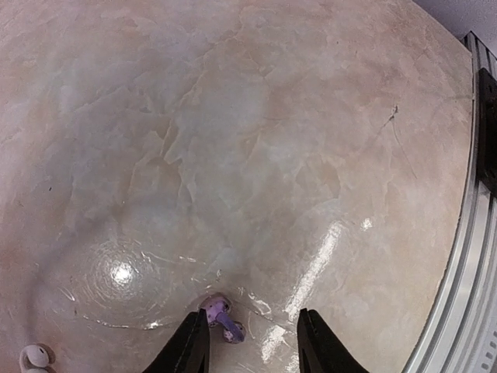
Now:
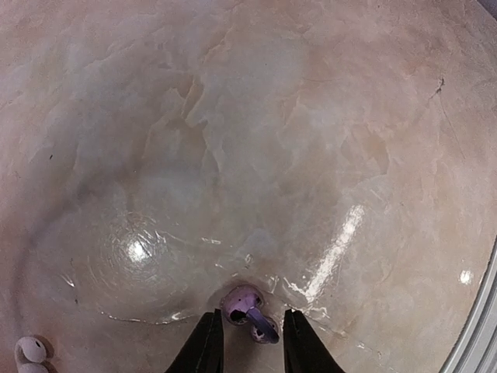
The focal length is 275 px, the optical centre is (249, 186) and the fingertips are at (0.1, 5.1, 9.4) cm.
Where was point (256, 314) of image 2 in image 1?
[225, 317]
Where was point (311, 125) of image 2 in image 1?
[269, 159]
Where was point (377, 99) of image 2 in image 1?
[331, 131]
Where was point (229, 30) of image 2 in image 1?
[200, 76]
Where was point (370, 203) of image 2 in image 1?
[324, 223]
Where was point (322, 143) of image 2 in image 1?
[280, 174]
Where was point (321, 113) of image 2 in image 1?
[278, 148]
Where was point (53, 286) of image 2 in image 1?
[55, 300]
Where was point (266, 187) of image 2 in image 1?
[232, 214]
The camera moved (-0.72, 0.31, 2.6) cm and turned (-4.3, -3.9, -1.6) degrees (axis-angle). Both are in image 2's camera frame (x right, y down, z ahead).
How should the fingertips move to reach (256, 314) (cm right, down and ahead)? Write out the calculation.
Match in image 1: (225, 317)
Lens distortion: too large to triangulate
Depth by eye ≈ 10.2 cm
Right of the camera ≈ 0.3 cm
Down from the camera ≈ 5.1 cm
From the fingertips = (right, down, depth) − fingertips = (0.3, 5.1, 10.2) − (0.1, 5.1, 9.4) = (0.2, 0.0, 0.8) cm
Between the fingers? maybe
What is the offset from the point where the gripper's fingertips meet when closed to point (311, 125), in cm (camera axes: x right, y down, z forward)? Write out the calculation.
Match in image 1: (269, 159)
Lens distortion: small
Corrected for the turn = (269, 159) rotated by (4.3, 3.9, 1.6) degrees = (289, 139)
Shift in x = 289 − 311 = -22 px
Pixels from centre = 289 − 249 = 40 px
Depth = (focal length × move right − pixels from centre × move ahead) ÷ shift = (275 × (-0.72) − 40 × 2.6) ÷ (-22) = (-198 − 104) ÷ (-22) = -302 ÷ (-22) = 13.7 cm
Right of the camera ≈ 3.2 cm
Down from the camera ≈ -3.2 cm
From the fingertips = (right, down, depth) − fingertips = (3.2, -3.2, 13.7) − (0.1, 5.1, 9.4) = (3.1, -8.3, 4.3) cm
Between the fingers? no
